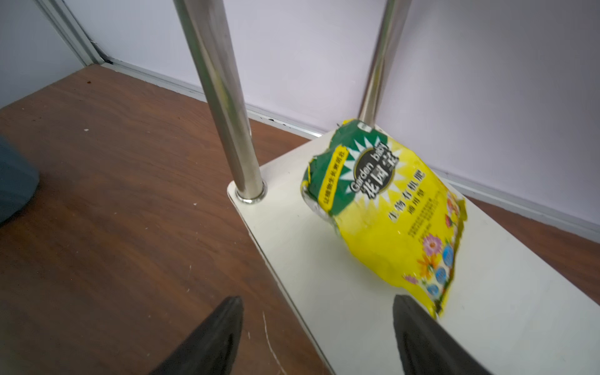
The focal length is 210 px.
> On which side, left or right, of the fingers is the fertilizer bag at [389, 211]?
right
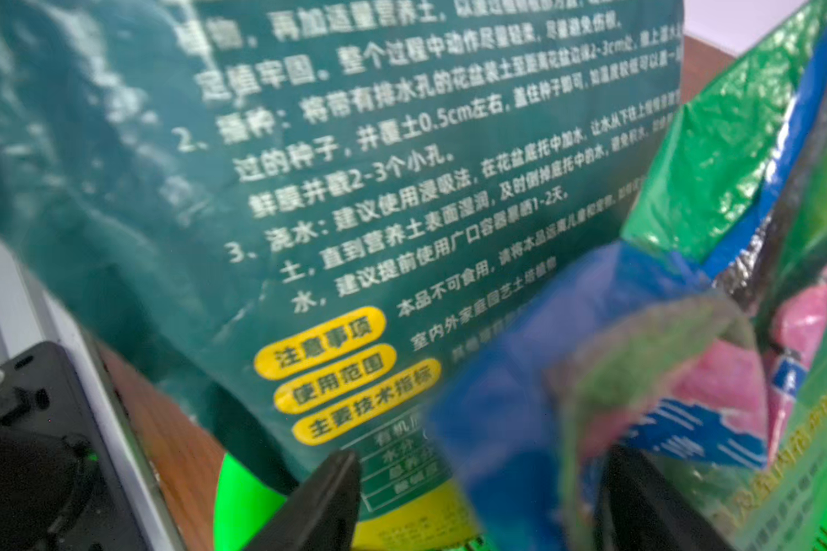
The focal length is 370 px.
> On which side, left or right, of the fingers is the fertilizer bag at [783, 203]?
right
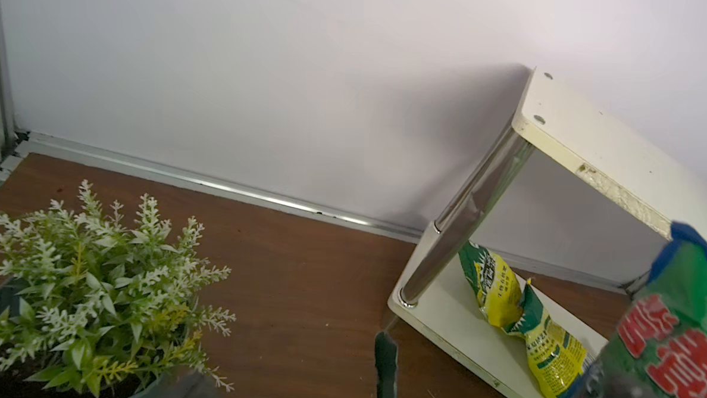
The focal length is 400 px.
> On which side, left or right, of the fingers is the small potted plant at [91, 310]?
left
